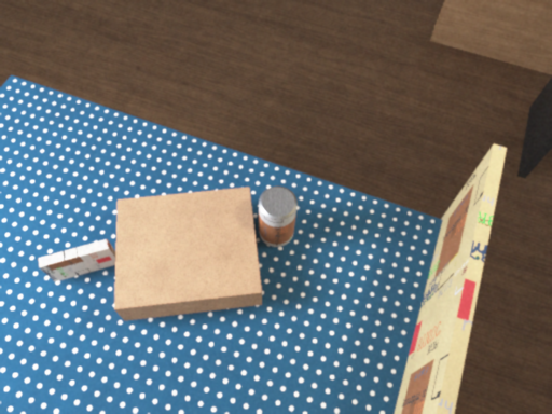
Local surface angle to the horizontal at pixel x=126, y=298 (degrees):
0
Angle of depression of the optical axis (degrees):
62
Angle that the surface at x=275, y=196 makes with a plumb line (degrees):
90
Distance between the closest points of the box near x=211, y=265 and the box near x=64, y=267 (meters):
0.011
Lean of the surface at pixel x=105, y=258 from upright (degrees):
0
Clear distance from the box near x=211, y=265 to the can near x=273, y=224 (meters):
0.010
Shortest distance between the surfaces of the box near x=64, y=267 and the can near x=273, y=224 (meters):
0.265
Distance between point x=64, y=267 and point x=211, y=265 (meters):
0.260
